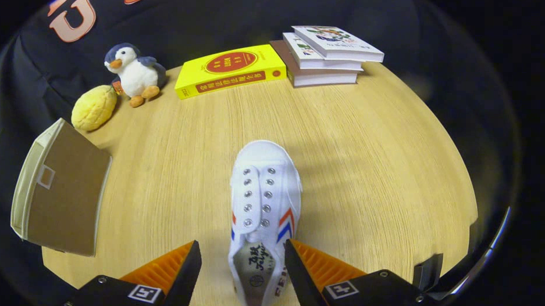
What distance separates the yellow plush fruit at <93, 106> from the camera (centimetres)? 34.1 cm
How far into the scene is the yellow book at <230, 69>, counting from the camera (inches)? 15.7 in
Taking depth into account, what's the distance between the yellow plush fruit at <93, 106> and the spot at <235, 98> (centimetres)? 41.4 cm
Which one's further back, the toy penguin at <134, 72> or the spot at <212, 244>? the toy penguin at <134, 72>
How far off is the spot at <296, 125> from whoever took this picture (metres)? 0.329 m
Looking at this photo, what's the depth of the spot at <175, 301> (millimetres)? 56 mm
